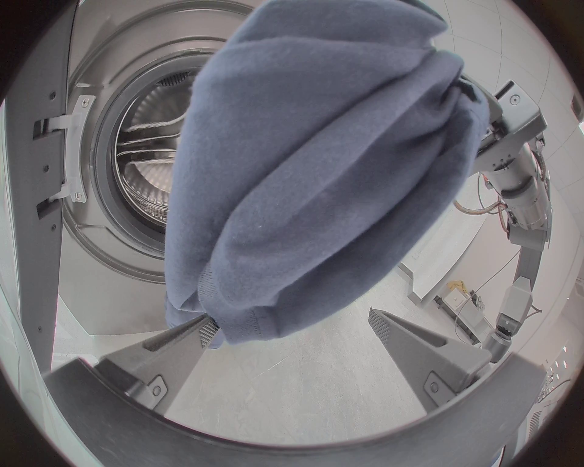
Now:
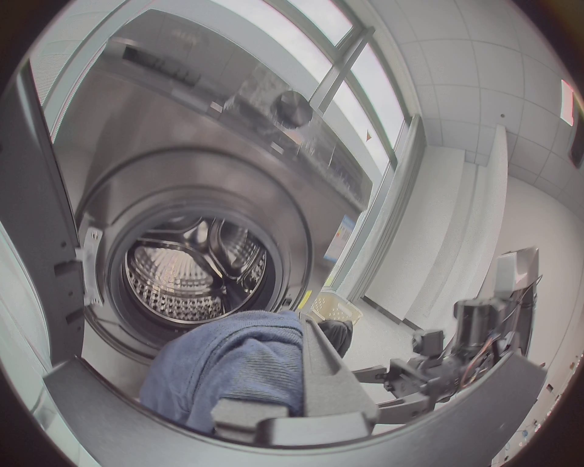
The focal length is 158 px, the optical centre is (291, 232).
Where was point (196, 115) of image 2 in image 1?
out of view
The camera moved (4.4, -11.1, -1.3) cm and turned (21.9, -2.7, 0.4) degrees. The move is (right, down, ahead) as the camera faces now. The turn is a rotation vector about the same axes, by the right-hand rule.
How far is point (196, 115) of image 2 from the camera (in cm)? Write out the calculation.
In image 1: out of view, so can't triangulate
Depth ≈ 14.3 cm
